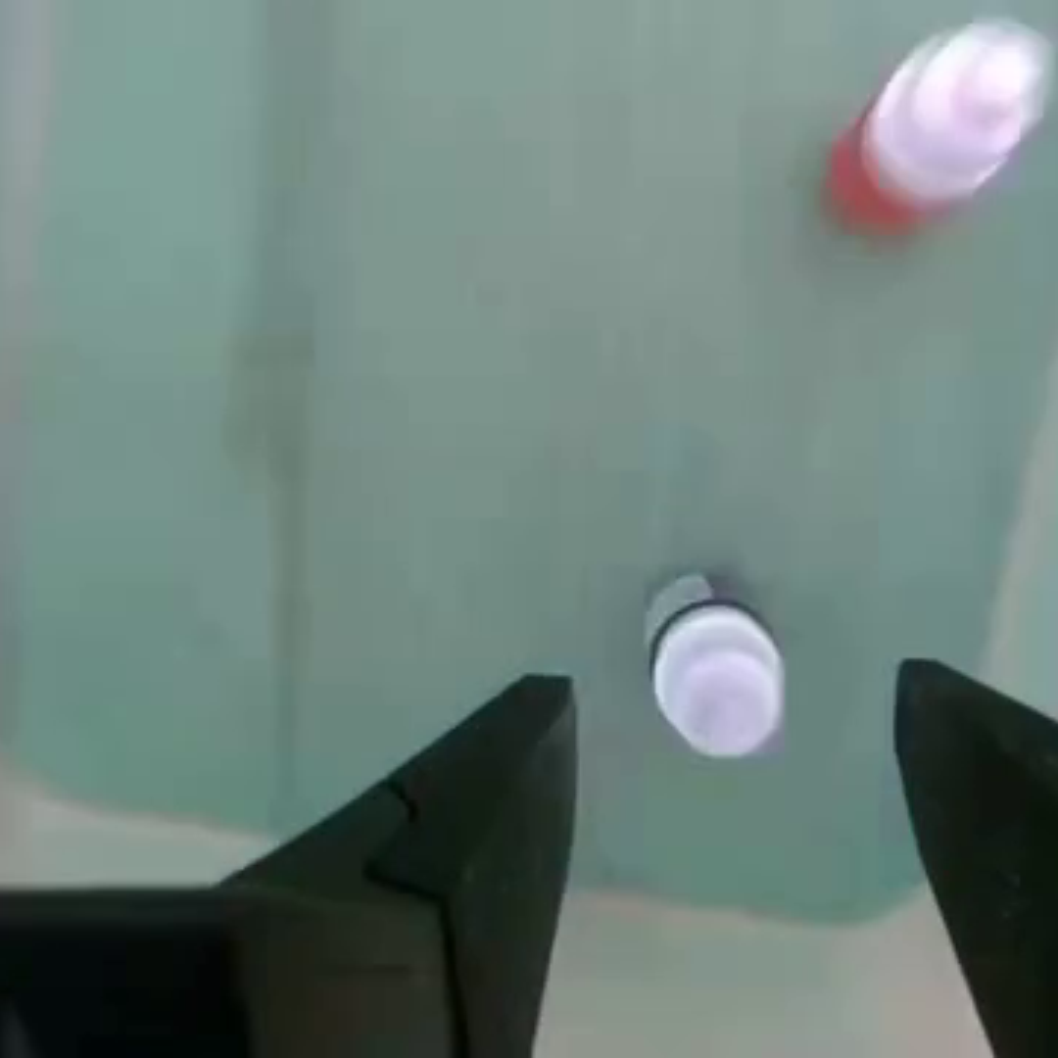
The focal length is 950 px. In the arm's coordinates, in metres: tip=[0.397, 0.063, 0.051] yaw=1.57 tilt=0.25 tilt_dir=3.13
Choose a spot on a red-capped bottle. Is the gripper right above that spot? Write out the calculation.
Red-capped bottle: pixel (933, 124)
Where the gripper would land: (725, 657)
Gap right in the picture ≈ 0.024 m
Gap up in the picture ≈ 0.068 m
Picture right, in the arm's axes = (cos(yaw), sin(yaw)) = (cos(1.57), sin(1.57)) = (0.001, 1.000)
Picture up, in the arm's axes = (-sin(yaw), cos(yaw)) = (-1.000, 0.001)
Move = gap right × picture right + gap up × picture up = 0.024 × (0.001, 1.000) + 0.068 × (-1.000, 0.001) = (-0.068, 0.024) m
Goal = tip + move = (0.397, 0.063) + (-0.068, 0.024) = (0.329, 0.087) m
Distance to move = √((-0.068)² + 0.024²) = 0.072 m
Lined up (within 0.02 m)? 0.072 ≥ 0.02, so no
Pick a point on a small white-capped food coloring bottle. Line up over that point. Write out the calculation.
Small white-capped food coloring bottle: pixel (715, 674)
Where the gripper would land: (725, 657)
Gap right in the picture ≈ -0.002 m
Gap up in the picture ≈ -0.003 m
Picture right, in the arm's axes = (cos(yaw), sin(yaw)) = (cos(1.57), sin(1.57)) = (0.001, 1.000)
Picture up, in the arm's axes = (-sin(yaw), cos(yaw)) = (-1.000, 0.001)
Move = gap right × picture right + gap up × picture up = -0.002 × (0.001, 1.000) + (-0.003) × (-1.000, 0.001) = (0.003, -0.002) m
Goal = tip + move = (0.397, 0.063) + (0.003, -0.002) = (0.400, 0.061) m
Distance to move = √(0.003² + (-0.002)²) = 0.004 m
Lined up to begin with (within 0.02 m)? 0.004 < 0.02, so yes
